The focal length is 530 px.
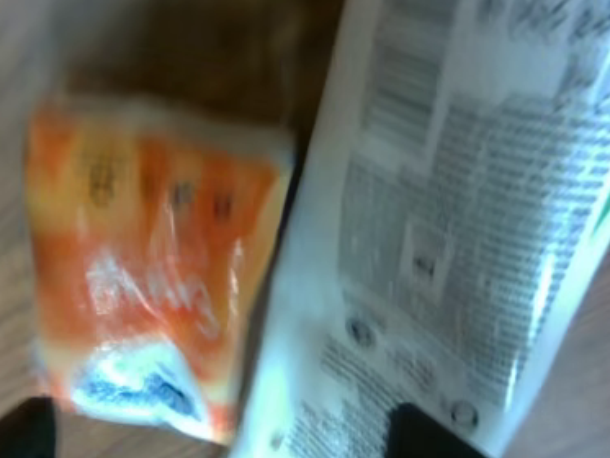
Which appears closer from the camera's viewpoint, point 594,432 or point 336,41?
point 336,41

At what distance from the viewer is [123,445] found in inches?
6.82

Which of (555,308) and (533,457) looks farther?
(533,457)

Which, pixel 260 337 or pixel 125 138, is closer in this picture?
pixel 125 138

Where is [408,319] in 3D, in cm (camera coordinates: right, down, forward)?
(1.9, 1.8, 10.7)

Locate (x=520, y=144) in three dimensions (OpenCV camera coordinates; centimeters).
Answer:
(3.1, -1.2, 8.4)

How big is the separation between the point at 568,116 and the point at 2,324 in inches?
5.71

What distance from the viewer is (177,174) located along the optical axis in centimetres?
9.7

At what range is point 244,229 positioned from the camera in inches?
4.04

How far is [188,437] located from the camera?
0.572 ft

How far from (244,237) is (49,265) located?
41mm

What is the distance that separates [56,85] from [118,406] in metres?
0.075

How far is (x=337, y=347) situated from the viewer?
0.400 ft

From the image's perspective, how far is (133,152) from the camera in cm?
9.5

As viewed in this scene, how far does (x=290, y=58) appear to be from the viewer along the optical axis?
11.6cm

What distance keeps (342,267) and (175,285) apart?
3.5 cm

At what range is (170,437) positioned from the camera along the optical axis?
174 mm

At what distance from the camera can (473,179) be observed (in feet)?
0.295

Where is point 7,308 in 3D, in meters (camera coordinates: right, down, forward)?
(-0.084, 0.023, 0.139)

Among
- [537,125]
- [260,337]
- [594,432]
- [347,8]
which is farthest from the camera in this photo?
[594,432]

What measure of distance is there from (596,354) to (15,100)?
0.174 m

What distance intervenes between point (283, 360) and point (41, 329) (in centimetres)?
5.8

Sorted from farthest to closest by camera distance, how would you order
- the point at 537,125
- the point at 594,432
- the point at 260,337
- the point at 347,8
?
the point at 594,432, the point at 260,337, the point at 347,8, the point at 537,125
